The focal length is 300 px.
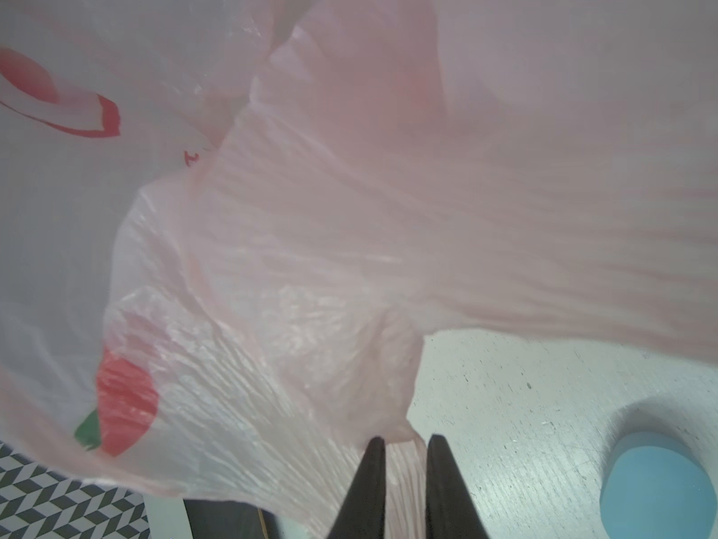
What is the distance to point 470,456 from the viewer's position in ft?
0.672

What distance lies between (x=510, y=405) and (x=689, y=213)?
0.135m

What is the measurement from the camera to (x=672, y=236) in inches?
5.28

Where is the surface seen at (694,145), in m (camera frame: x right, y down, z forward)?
(0.160, -0.056, 0.130)

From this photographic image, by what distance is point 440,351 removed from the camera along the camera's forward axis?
0.699ft

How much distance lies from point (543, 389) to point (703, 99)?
0.158m

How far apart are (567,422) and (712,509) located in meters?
0.061

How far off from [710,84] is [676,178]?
0.134ft

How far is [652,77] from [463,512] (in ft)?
0.664

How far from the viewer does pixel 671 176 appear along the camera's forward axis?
135mm

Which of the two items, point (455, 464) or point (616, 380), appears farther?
point (616, 380)

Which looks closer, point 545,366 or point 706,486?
point 706,486

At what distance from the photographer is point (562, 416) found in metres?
0.167

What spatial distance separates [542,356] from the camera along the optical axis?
17.2 cm

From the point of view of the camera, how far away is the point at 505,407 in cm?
18.8

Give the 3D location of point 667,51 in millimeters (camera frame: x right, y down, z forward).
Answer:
(151, -100, 135)

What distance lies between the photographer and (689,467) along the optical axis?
11.9 cm

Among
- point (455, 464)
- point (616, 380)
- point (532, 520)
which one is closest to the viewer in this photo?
point (455, 464)

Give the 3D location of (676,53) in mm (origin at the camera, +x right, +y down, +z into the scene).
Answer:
(153, -98, 133)

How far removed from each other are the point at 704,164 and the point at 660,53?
5.6 centimetres

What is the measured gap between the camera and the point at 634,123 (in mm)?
142

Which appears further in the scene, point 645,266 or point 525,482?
point 525,482

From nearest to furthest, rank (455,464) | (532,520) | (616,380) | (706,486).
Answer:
(455,464) < (706,486) < (616,380) < (532,520)
